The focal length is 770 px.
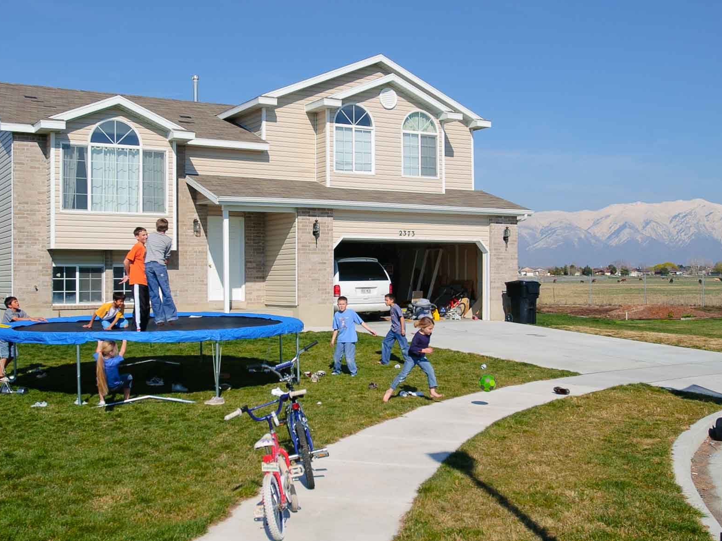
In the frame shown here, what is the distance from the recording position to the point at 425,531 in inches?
236

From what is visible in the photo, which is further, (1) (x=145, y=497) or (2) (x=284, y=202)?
(2) (x=284, y=202)

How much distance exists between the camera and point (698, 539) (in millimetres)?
5736

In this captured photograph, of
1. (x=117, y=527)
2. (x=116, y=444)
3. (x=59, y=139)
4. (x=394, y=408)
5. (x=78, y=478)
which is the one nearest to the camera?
(x=117, y=527)

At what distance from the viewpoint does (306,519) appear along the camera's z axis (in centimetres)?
634

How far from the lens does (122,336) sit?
10.9 meters

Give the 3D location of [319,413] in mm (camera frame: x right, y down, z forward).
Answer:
(-569, 1946, 10502)

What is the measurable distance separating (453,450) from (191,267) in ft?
44.5

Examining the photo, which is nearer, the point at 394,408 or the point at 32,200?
the point at 394,408

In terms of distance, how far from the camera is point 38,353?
16.6 metres

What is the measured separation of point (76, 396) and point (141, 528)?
21.7ft

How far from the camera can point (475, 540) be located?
5.84m

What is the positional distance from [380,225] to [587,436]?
12.9 m

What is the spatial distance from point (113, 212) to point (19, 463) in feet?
40.0

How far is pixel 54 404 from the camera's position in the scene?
11.4m

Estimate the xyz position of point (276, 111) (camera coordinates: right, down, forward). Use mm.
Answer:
(-2438, -4591, 22305)

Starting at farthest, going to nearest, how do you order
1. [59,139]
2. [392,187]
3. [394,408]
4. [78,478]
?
[392,187]
[59,139]
[394,408]
[78,478]

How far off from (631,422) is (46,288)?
14.4 meters

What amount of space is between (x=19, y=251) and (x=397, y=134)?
441 inches

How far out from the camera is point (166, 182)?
65.4 feet

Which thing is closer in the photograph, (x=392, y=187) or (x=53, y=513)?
(x=53, y=513)

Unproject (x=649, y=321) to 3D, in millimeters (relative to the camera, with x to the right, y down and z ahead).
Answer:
(9982, 1784, 27007)

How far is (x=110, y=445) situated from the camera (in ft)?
29.1
